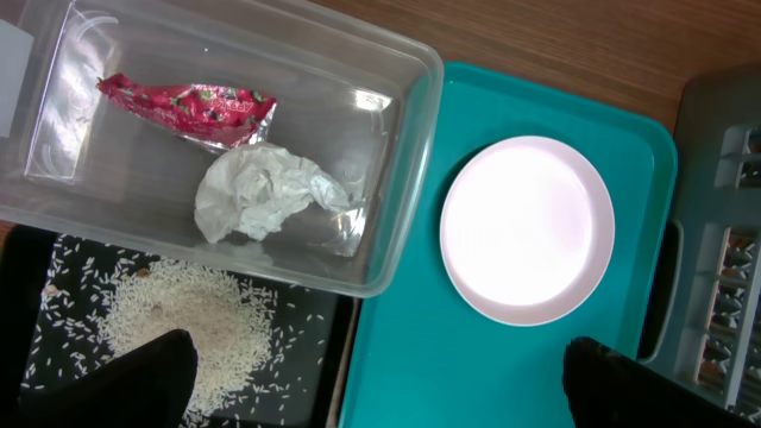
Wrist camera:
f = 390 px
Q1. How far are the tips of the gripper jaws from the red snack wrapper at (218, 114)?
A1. 11.6 in

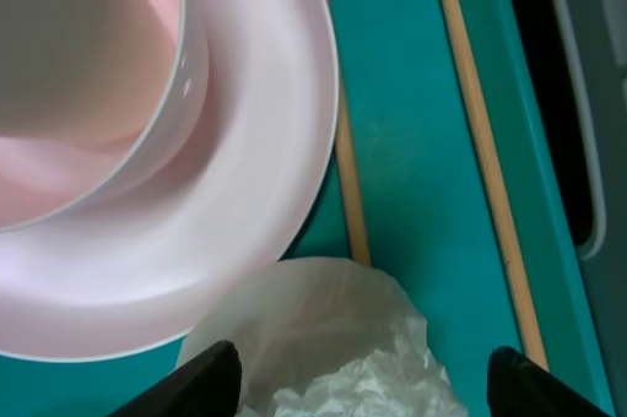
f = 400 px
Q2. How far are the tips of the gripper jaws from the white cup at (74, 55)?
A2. 3.8 in

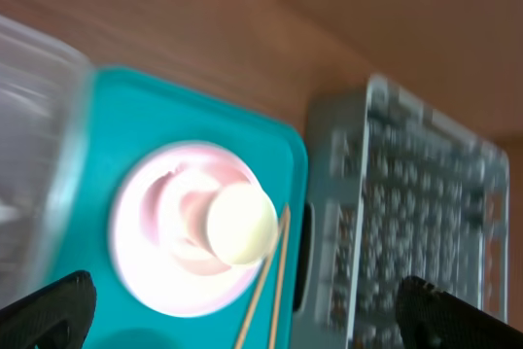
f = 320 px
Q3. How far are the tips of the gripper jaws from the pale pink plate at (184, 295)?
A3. 10.8 in

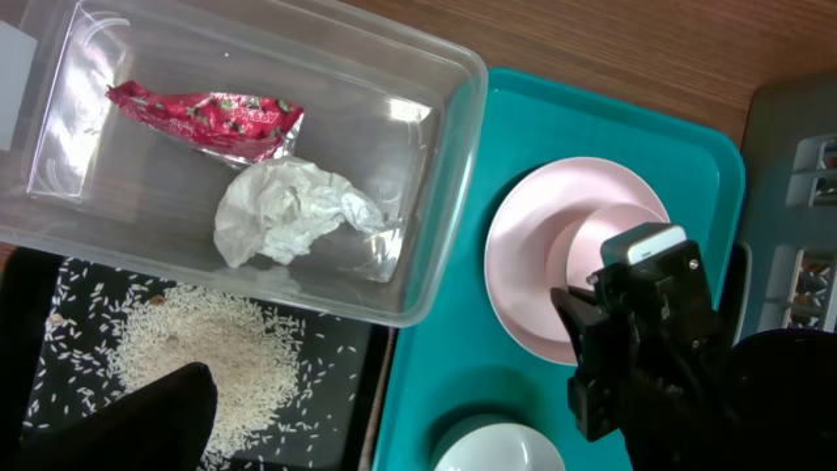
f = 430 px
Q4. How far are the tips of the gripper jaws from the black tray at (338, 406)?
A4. 11.9 in

